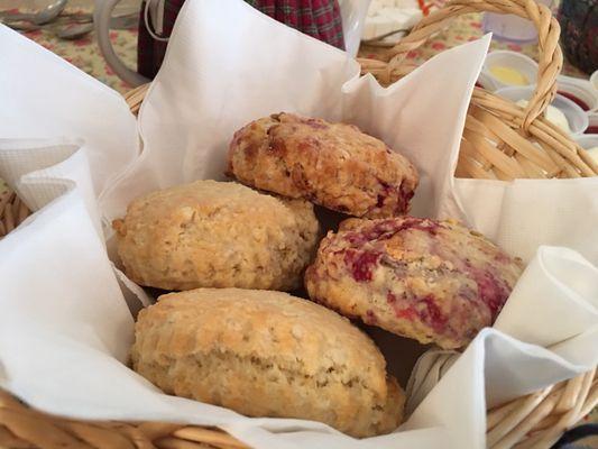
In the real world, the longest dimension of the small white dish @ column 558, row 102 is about 0.056 m.
